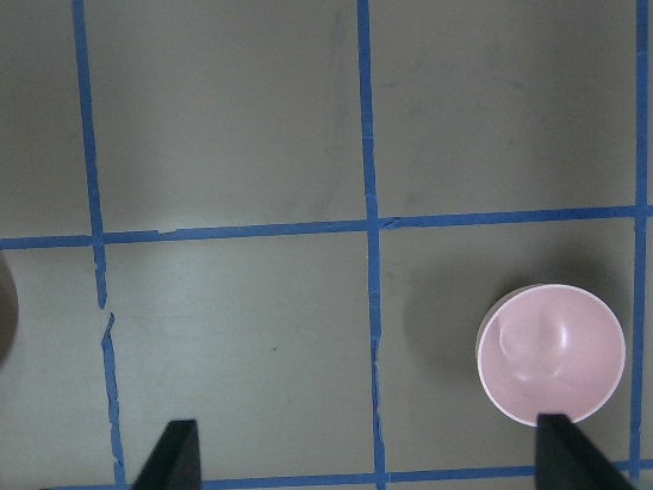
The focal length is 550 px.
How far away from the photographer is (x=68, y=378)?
1.654 ft

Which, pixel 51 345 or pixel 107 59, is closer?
pixel 107 59

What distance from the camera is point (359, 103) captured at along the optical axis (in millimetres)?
471

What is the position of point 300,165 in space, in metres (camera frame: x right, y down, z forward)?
(-0.022, -0.069, 0.478)

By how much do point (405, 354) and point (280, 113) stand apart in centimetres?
24.1

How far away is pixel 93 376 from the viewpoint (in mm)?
504

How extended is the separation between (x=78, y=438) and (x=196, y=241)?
21.6cm

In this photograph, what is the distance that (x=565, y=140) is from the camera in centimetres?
47.5

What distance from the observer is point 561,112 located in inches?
18.58

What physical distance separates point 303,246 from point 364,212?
0.200 ft

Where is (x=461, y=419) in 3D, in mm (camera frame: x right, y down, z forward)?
(124, 159, 512)

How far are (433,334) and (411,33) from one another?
0.26 metres

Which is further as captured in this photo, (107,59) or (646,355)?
(646,355)

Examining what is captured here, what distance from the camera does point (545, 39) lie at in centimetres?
46.3

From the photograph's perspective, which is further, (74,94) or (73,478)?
(73,478)

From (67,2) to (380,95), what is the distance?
0.906 ft

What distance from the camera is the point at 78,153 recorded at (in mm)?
477

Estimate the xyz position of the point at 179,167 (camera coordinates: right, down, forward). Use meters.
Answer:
(-0.128, -0.067, 0.478)

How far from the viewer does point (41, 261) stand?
0.49 meters

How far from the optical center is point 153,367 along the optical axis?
0.50m

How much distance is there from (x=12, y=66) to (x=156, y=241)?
192 mm
